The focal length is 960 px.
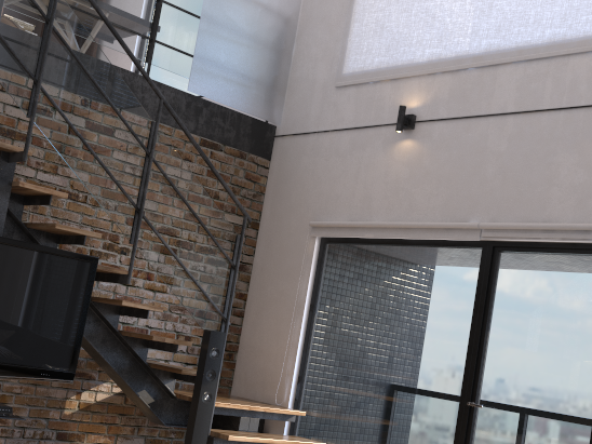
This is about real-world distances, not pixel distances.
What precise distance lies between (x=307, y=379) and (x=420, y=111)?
6.98ft

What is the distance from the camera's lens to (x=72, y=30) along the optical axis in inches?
222

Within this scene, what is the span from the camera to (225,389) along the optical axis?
7555 millimetres

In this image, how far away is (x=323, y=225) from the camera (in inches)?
281

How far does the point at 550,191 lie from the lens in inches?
227

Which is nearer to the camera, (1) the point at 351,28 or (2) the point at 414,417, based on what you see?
(2) the point at 414,417

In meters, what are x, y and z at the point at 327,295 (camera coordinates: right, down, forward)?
(0.24, 0.55, 7.11)

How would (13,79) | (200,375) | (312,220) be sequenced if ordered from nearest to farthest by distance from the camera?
(13,79) < (200,375) < (312,220)

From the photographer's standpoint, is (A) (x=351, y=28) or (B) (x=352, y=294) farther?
(A) (x=351, y=28)

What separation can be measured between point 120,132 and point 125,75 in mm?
1256

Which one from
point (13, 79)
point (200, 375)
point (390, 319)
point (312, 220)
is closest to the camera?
point (13, 79)

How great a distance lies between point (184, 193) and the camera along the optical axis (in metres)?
6.13

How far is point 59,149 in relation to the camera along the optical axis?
5.57 m

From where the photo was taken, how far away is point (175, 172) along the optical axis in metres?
6.09

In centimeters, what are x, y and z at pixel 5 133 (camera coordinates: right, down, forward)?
(-190, -58, 637)

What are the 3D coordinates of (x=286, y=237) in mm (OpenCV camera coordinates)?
(-71, 120, 7499)

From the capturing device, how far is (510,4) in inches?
248

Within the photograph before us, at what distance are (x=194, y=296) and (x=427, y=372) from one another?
160 centimetres

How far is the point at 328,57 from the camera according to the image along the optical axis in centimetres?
759

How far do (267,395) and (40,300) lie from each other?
7.62ft

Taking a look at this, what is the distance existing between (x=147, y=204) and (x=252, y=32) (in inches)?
88.9

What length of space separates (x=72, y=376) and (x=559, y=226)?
2.99m

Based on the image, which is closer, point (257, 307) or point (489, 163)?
point (489, 163)
